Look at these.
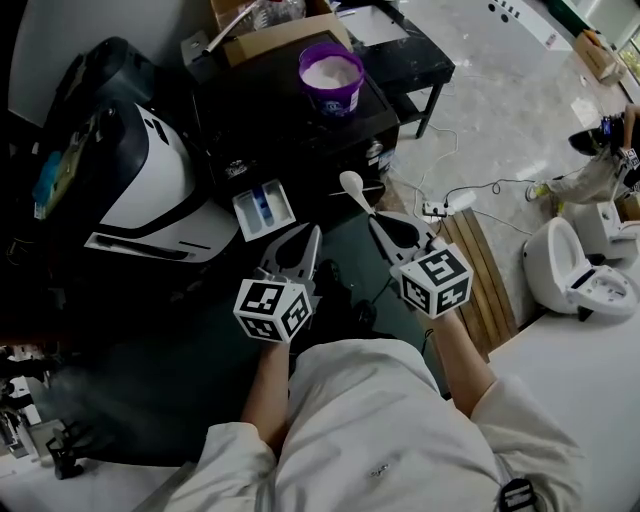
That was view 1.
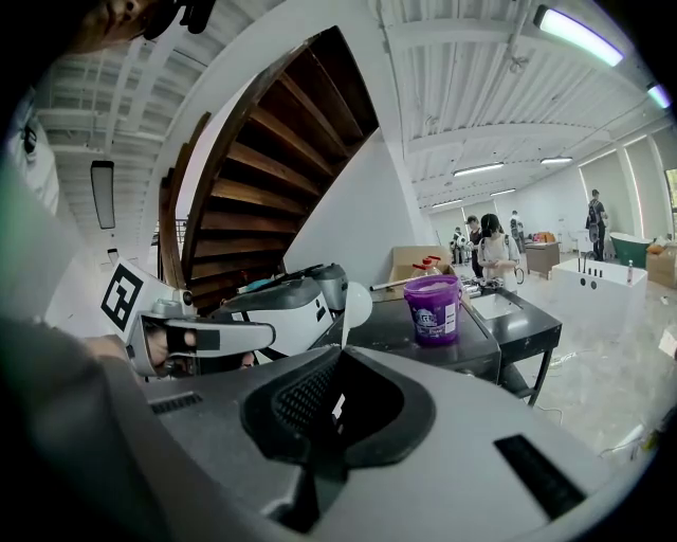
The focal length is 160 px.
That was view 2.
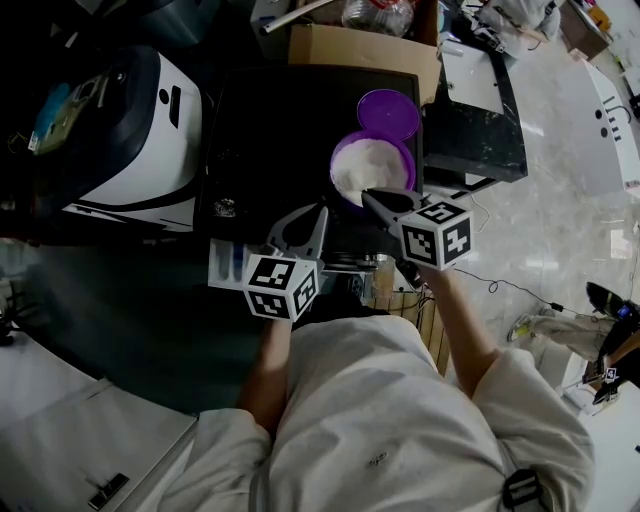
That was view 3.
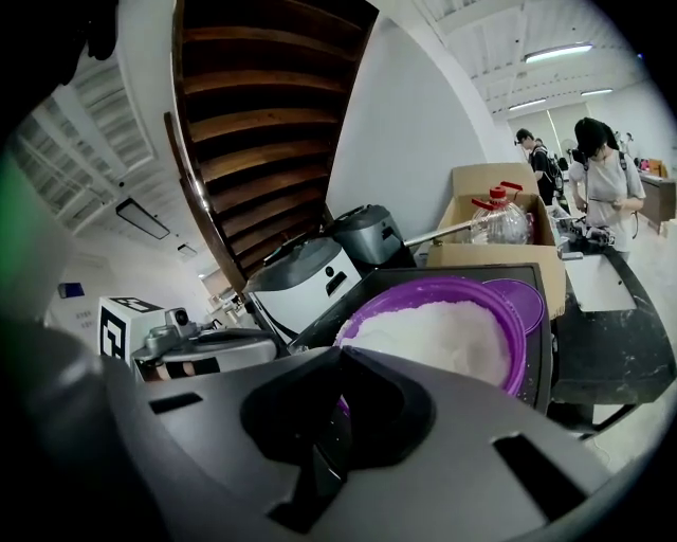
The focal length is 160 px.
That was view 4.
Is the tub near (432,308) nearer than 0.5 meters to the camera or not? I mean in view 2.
Yes.
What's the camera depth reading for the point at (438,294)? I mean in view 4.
~0.17 meters.
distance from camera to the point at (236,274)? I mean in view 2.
~1.77 meters.
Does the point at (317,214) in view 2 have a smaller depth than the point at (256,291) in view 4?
No.
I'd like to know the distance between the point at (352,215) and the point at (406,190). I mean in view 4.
~0.54 meters.
